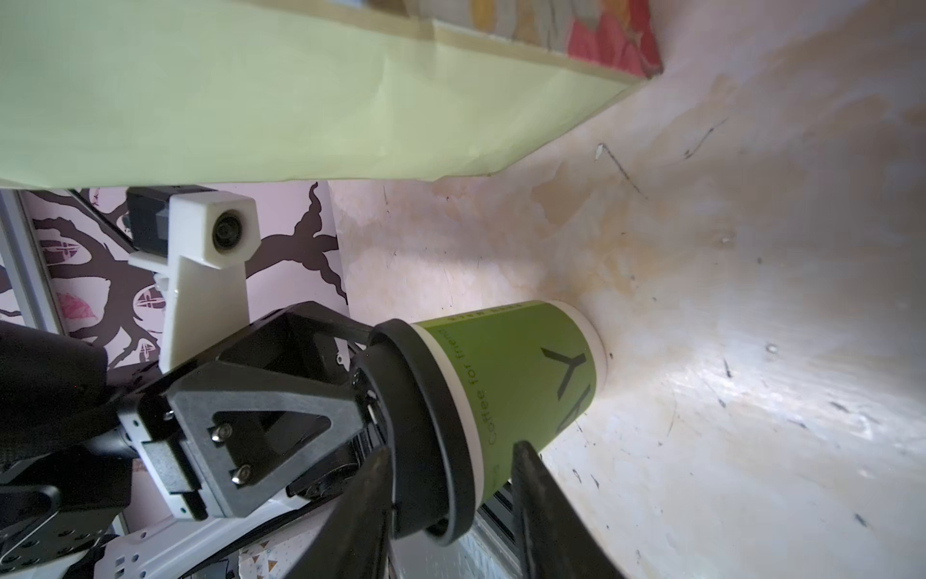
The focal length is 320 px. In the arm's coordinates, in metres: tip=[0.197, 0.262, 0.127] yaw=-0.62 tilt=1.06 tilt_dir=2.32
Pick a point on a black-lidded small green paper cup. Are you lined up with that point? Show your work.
Black-lidded small green paper cup: at (519, 356)
Spot straight below the gripper: (662, 352)
Offset right in the picture ≈ -0.026 m
Offset up in the picture ≈ 0.004 m
Picture right, in the arm's axes = (cos(yaw), sin(yaw)) = (cos(-0.62), sin(-0.62)) = (0.814, -0.581)
Picture up, in the arm's axes = (-sin(yaw), cos(yaw)) = (0.581, 0.814)
Move = offset right × picture right + offset up × picture up = -0.026 × (0.814, -0.581) + 0.004 × (0.581, 0.814) = (-0.019, 0.018) m
Goal = tip + move = (0.197, 0.262) + (-0.019, 0.018) = (0.178, 0.280) m
Distance to move = √((-0.019)² + 0.018²) = 0.026 m
Lined up (within 0.02 m)? 0.026 ≥ 0.02, so no
